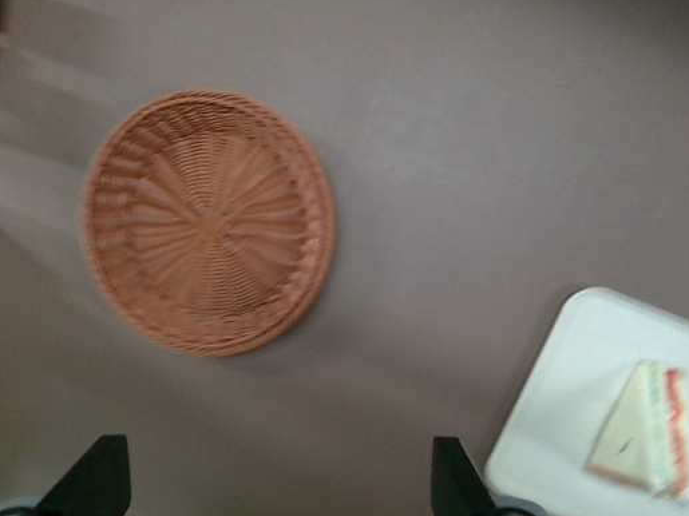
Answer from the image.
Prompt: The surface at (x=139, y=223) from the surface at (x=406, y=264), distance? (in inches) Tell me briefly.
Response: roughly 12.7 in

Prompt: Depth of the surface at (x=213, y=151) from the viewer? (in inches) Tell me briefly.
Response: The depth is 23.6 in.

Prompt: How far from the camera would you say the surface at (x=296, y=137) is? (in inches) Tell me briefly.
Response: 21.5 in.

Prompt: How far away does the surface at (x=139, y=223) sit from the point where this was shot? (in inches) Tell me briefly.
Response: The depth is 24.3 in.

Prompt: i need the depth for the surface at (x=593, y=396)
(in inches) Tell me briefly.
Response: Roughly 23.4 in from the viewpoint.

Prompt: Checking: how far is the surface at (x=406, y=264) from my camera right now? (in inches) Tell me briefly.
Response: 23.7 in.

